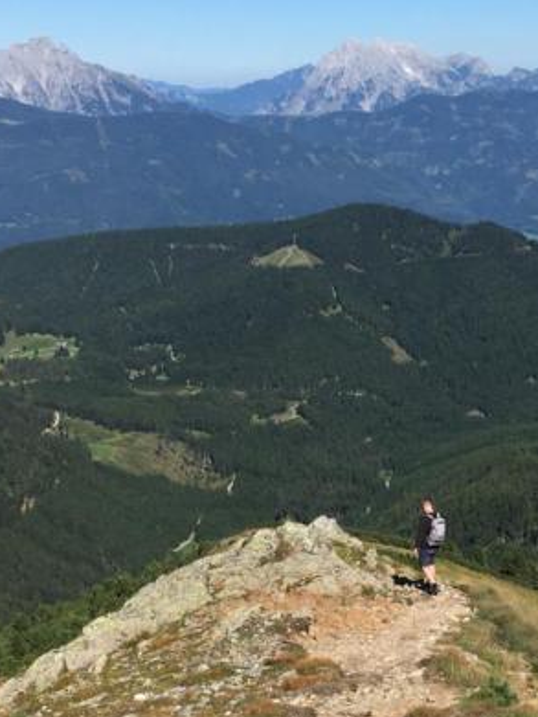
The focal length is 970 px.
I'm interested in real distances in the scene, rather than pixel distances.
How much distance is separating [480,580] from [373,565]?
42.6 ft

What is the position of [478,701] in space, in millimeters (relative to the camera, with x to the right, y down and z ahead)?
(6618, 11055, 29305)

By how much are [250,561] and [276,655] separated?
16901mm

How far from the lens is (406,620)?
135 ft

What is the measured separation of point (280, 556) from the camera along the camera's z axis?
5335cm

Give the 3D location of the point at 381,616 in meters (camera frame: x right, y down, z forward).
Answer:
(4.96, 11.73, 41.77)

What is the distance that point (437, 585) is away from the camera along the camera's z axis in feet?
157

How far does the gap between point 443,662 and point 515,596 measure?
28048mm

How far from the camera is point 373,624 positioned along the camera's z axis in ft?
133

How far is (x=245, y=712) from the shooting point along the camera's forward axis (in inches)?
1152

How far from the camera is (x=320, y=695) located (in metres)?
31.2

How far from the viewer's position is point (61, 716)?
110 feet

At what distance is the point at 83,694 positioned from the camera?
37.5 meters

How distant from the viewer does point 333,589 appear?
44843 millimetres

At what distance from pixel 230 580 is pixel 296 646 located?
13329 mm

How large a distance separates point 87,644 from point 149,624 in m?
3.20

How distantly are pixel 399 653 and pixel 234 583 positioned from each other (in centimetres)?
1473

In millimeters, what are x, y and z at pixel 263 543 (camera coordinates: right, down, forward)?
(-281, 11102, 55595)
